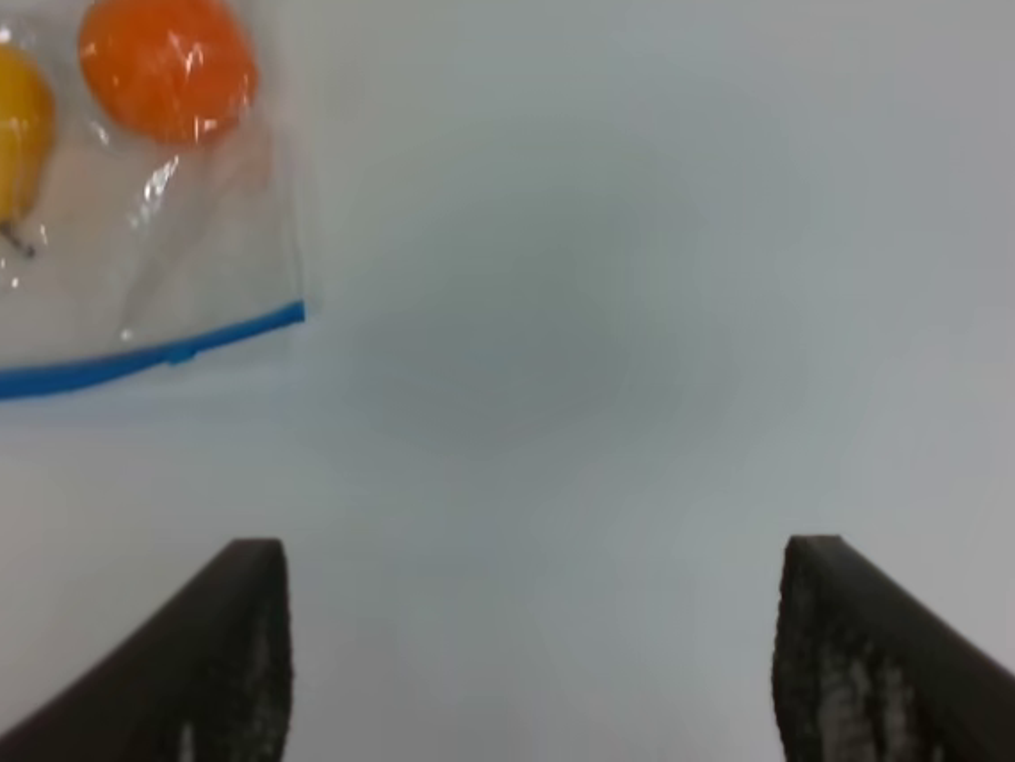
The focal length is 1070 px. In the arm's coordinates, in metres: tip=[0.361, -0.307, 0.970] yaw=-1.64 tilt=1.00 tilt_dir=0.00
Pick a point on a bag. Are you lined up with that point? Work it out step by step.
Bag: at (121, 248)
Where the gripper would land, going straight down: below the image
Offset right in the image ≈ -0.191 m
Offset up in the image ≈ 0.261 m
Image right, in the arm's axes = (cos(yaw), sin(yaw)) = (cos(-1.64), sin(-1.64)) = (-0.069, -0.998)
Image up, in the arm's axes = (-sin(yaw), cos(yaw)) = (0.998, -0.069)
Move = offset right × image right + offset up × image up = -0.191 × (-0.069, -0.998) + 0.261 × (0.998, -0.069) = (0.274, 0.173) m
Target = tip + move = (0.361, -0.307) + (0.274, 0.173) = (0.635, -0.134) m
Distance to move = √(0.274² + 0.173²) = 0.324 m
Lined up (within 0.02 m)? 0.324 ≥ 0.02, so no
